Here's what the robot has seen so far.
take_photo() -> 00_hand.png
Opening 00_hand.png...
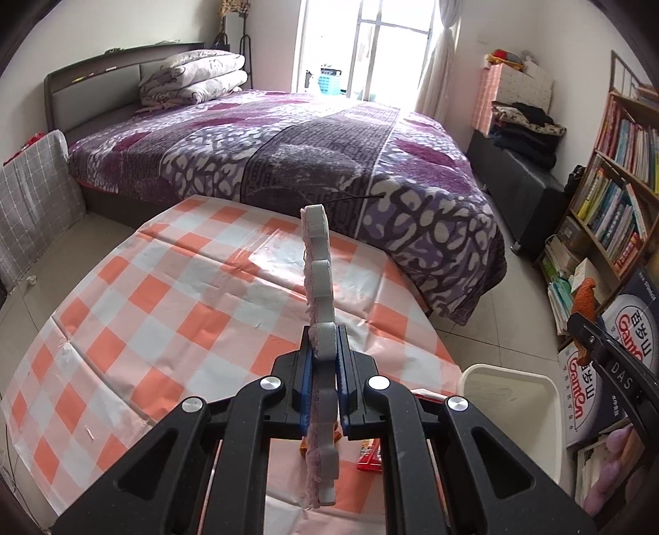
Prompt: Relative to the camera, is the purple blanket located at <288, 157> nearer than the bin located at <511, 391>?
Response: No.

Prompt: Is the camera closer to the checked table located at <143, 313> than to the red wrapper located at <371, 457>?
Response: No.

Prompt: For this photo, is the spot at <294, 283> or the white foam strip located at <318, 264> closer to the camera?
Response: The white foam strip located at <318, 264>.

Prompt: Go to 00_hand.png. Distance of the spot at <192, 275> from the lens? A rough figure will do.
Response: Around 346 mm.

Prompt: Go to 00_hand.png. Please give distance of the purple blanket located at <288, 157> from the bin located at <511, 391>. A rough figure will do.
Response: Around 621 mm.

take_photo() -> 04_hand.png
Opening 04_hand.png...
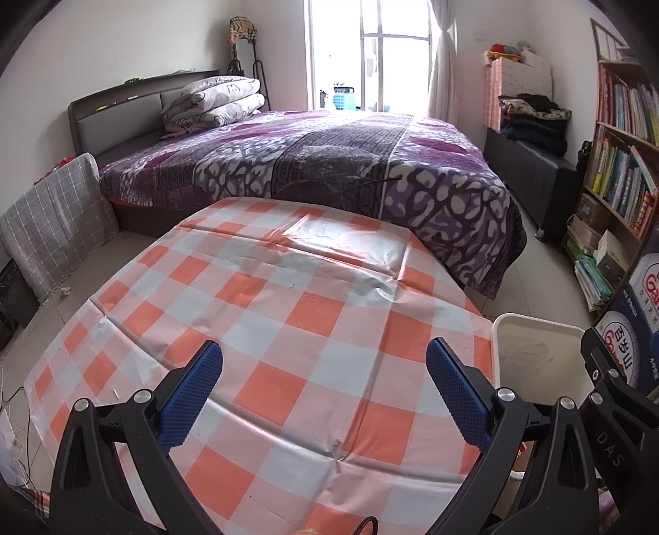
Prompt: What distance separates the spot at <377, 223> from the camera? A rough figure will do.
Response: Around 472 mm.

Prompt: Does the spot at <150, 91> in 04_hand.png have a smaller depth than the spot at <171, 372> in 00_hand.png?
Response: No.

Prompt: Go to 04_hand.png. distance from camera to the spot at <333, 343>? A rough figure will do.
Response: Around 273 mm.

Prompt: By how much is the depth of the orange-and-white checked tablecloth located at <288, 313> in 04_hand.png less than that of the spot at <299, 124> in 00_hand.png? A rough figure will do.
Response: 351 mm.

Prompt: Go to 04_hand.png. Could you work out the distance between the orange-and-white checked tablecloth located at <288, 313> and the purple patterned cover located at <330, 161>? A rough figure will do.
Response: Around 371 mm.

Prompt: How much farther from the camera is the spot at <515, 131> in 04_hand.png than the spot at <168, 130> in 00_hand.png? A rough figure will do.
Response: 426 mm.

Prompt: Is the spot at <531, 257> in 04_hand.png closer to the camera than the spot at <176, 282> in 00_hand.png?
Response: No.

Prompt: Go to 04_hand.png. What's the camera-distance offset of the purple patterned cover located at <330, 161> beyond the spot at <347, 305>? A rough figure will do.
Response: Around 210 mm.

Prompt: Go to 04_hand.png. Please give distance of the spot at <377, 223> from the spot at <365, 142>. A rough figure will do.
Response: Around 294 mm.

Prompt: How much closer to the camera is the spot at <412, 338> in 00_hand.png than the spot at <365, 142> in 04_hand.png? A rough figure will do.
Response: 276 mm.

